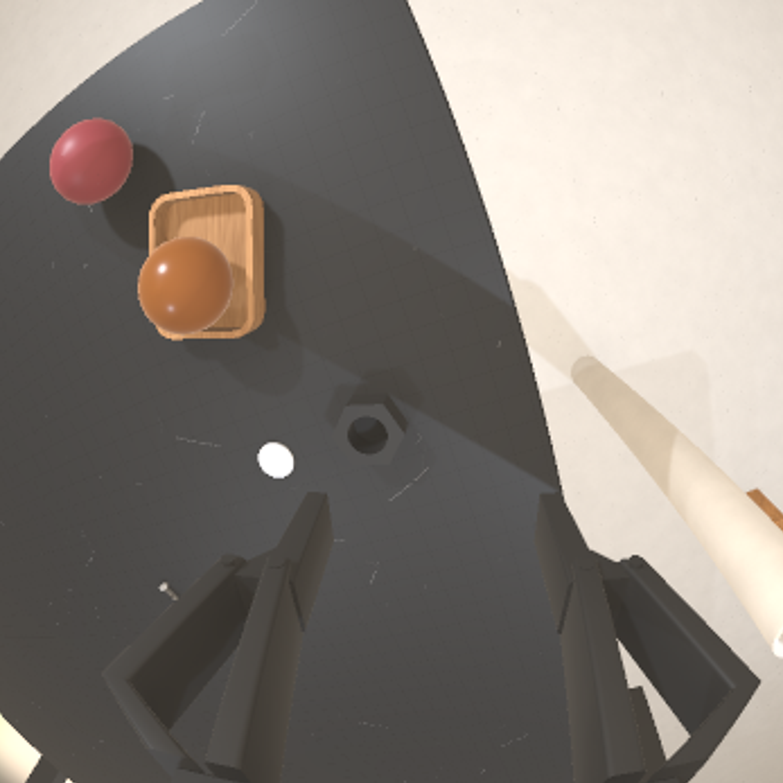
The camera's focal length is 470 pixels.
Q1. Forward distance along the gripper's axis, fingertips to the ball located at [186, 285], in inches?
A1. ~3.3 in

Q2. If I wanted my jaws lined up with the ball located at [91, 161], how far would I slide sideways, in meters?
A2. 0.198 m left

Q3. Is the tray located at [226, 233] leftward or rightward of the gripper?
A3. Left

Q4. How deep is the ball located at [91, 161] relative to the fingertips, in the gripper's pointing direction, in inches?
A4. ~3.8 in

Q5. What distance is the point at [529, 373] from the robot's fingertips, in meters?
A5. ~0.145 m

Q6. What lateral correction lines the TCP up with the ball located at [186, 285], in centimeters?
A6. 12.8 cm left

